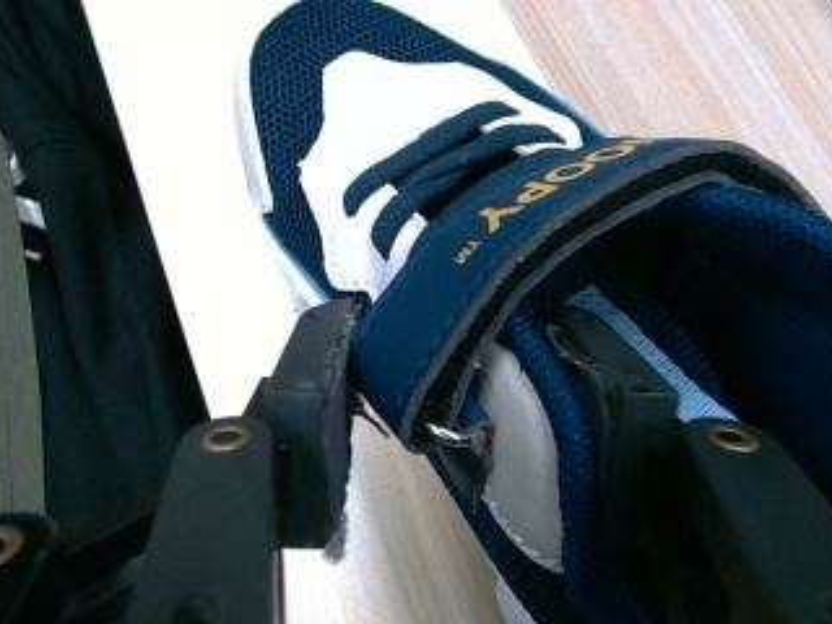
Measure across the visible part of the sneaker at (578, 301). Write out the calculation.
True size ≈ 7.5 cm
Edges: (400, 436), (763, 162)
Size in pixels = sqrt((763 - 400)^2 + (436 - 162)^2) = 455 px
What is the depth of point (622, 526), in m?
0.072
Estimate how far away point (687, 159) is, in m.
0.088
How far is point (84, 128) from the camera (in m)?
0.254
